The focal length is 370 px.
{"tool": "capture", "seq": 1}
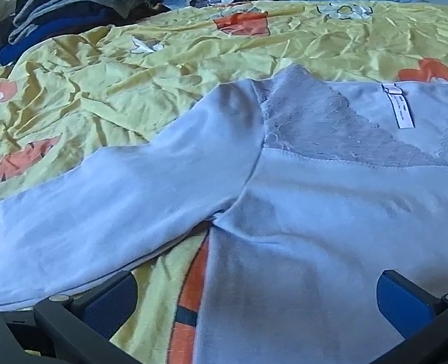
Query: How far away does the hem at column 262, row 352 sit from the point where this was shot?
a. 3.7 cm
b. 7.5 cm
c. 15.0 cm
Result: c
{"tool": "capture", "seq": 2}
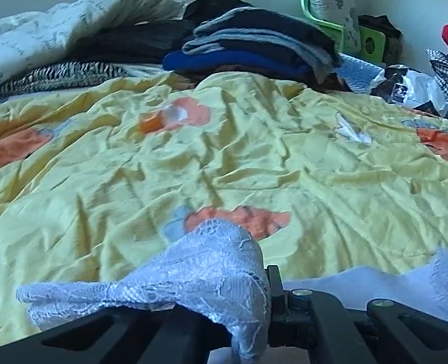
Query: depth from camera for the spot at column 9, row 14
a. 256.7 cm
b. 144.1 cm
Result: b
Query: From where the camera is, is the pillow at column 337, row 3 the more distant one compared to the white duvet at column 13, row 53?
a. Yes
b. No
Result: a
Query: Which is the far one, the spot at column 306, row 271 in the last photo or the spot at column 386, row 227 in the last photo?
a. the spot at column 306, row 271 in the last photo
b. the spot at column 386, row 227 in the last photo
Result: b
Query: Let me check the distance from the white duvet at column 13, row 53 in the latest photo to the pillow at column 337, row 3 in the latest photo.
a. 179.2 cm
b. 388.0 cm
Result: a
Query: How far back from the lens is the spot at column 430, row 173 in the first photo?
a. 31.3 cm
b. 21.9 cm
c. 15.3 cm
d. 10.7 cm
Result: b
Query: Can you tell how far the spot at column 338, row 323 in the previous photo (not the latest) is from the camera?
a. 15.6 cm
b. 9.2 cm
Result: a
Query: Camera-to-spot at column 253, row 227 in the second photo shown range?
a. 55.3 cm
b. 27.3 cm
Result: b
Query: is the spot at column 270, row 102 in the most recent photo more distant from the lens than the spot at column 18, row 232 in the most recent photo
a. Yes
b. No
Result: a
